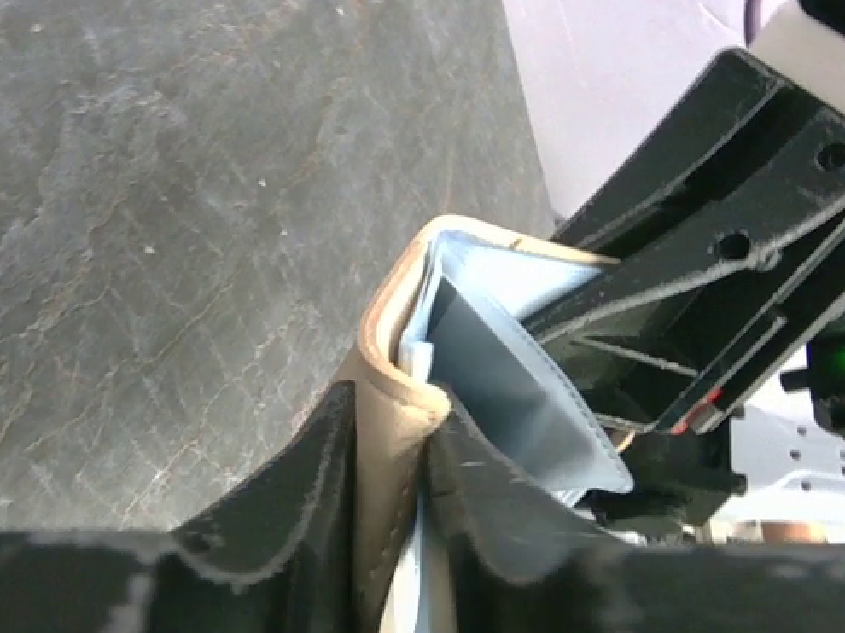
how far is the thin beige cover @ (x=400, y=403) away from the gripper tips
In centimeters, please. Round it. Around 3 centimeters
